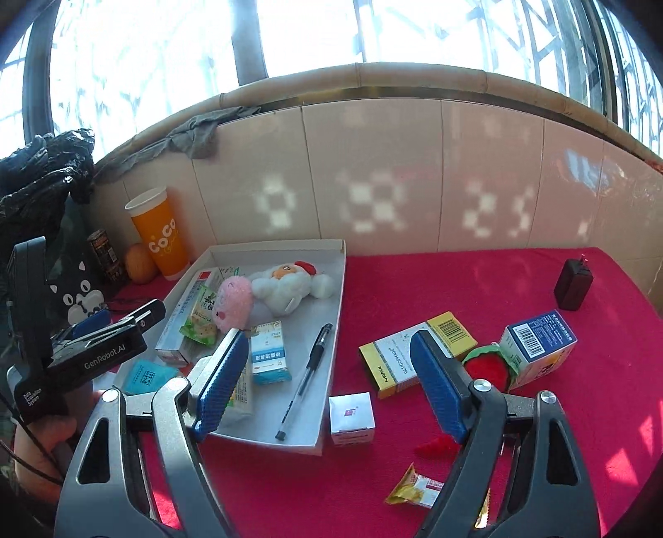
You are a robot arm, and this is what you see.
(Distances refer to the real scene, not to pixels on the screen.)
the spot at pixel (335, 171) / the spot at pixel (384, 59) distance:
31 cm
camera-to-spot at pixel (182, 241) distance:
45 cm
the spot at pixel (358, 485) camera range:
15 cm
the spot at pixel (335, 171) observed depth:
36 cm
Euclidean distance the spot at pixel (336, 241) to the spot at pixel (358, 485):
33 cm
